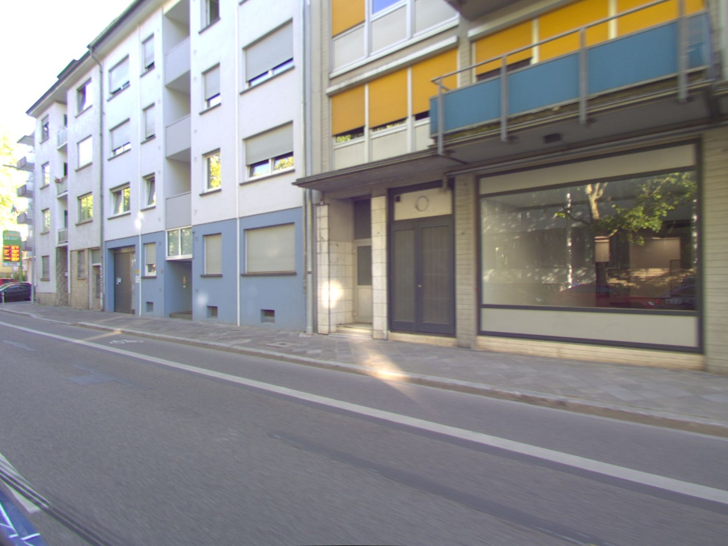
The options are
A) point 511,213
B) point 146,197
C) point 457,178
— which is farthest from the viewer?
point 146,197

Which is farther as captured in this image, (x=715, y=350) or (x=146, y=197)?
(x=146, y=197)

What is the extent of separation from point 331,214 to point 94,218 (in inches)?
662

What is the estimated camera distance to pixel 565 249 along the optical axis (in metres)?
13.0

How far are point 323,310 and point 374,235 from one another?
2.29 m

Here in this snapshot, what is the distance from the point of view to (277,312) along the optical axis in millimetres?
12890

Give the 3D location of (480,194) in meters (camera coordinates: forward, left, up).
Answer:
(8.88, -2.27, 1.48)

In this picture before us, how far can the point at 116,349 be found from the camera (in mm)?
10981

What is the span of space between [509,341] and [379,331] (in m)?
3.02

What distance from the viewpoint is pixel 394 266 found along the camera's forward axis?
10267 mm

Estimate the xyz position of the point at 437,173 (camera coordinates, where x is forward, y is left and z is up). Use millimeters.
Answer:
(9537, -1531, 2033)

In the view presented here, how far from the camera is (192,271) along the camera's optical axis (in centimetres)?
1601

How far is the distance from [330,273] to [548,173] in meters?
5.58

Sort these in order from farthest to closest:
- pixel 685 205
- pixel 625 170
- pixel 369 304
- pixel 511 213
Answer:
pixel 685 205 > pixel 369 304 > pixel 511 213 > pixel 625 170

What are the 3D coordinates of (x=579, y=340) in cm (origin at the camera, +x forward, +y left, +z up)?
(780, -366, -112)

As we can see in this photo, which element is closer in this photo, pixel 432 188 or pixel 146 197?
pixel 432 188

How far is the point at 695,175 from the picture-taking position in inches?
290

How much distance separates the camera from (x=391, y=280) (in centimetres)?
1031

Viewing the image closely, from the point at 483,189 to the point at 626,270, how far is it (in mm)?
13219

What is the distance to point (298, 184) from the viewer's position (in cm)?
1233

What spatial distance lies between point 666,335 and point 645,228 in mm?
13537

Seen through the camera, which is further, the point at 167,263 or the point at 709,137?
the point at 167,263

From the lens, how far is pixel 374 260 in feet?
38.9
